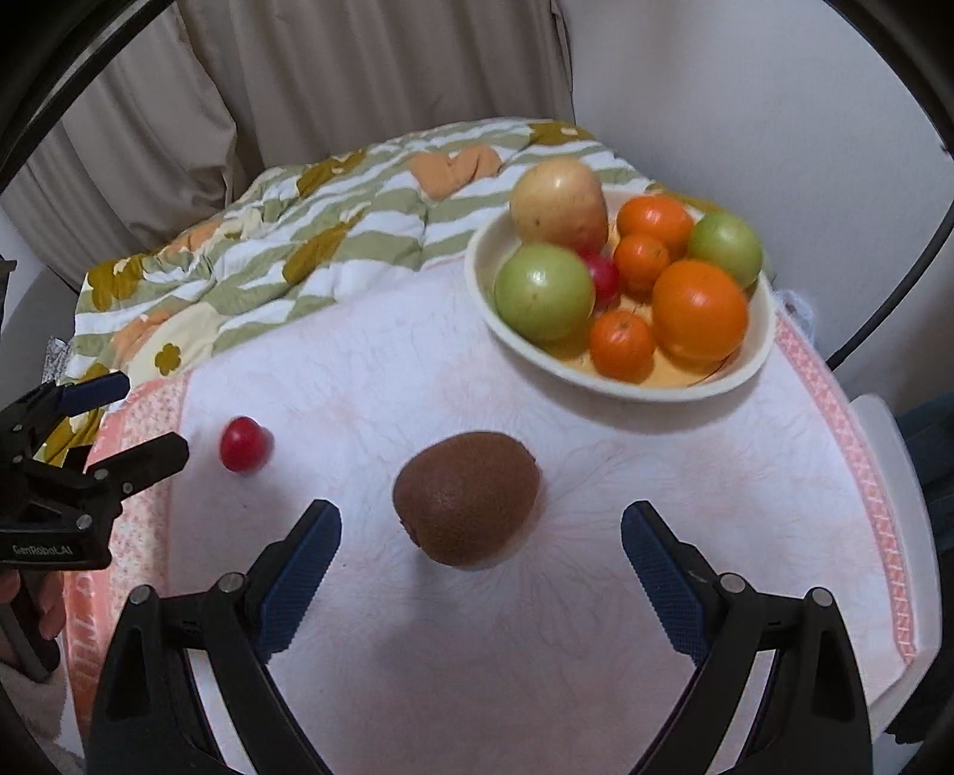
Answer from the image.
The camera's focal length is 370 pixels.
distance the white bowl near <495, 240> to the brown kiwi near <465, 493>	18 cm.
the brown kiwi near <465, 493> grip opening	6 cm.
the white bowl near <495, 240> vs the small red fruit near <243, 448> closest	The small red fruit.
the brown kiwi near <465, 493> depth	14 cm.
